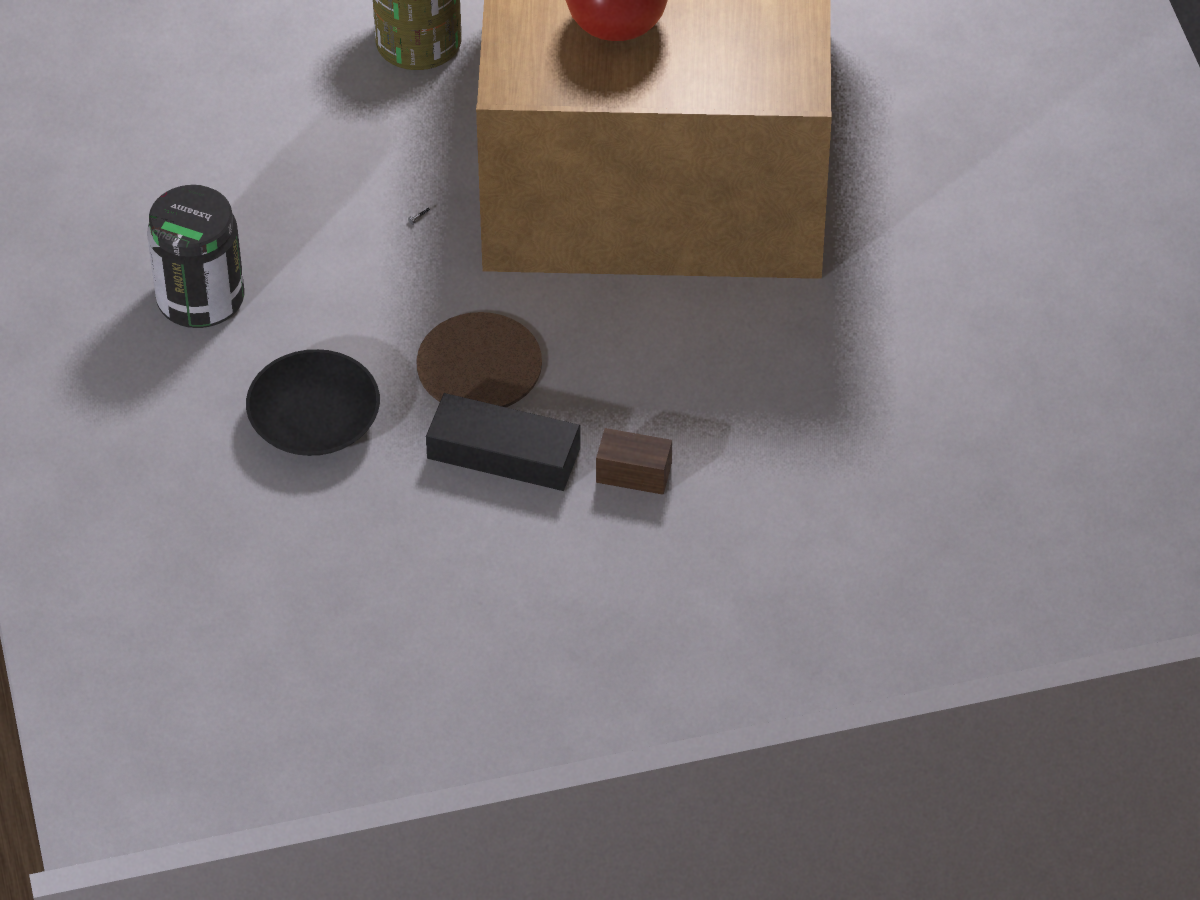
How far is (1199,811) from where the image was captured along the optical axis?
3213 millimetres

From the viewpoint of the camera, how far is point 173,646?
3.194m

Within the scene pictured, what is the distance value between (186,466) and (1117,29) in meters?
0.921

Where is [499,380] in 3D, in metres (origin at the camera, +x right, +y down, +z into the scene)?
(-0.082, -0.057, 3.351)

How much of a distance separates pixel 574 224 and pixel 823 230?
8.06 inches

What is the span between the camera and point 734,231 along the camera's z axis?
3377mm

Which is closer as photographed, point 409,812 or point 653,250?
point 409,812

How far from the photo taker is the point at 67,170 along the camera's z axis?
3.497 m

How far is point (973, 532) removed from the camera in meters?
3.260

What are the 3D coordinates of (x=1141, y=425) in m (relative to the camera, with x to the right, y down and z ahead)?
(0.439, -0.020, 3.325)

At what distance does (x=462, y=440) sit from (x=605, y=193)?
24.1 centimetres

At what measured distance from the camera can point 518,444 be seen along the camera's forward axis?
3.276 m

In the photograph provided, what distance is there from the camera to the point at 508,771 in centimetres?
312.2

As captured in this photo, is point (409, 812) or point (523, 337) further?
point (523, 337)

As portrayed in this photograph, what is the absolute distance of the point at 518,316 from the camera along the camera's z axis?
3.397 meters

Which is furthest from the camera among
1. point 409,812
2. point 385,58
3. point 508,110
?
point 385,58

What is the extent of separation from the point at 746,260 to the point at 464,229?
0.795ft
